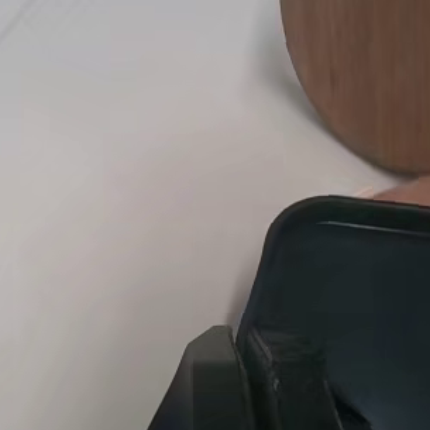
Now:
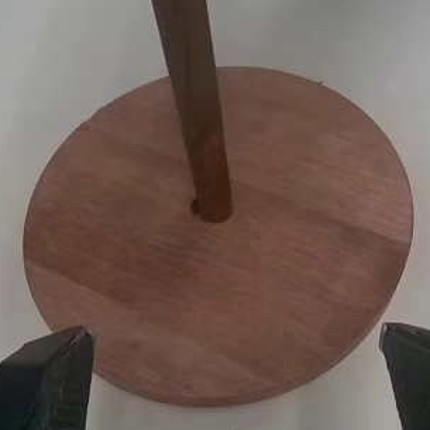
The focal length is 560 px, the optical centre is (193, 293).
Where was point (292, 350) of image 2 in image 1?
out of view
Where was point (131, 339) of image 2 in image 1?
out of view
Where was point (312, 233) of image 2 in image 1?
out of view
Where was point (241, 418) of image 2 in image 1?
out of view
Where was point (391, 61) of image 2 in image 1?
out of view
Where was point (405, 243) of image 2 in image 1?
out of view
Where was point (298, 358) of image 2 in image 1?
out of view
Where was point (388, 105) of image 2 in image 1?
out of view
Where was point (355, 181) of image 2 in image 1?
out of view
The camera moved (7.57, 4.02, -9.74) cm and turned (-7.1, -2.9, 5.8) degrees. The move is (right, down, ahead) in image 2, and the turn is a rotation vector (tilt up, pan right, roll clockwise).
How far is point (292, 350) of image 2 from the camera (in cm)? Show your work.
Same point in image 1: out of view, so can't triangulate
Depth ~ 17.2 cm
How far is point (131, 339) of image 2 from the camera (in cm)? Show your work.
Same point in image 1: out of view, so can't triangulate
Depth ~ 18.3 cm
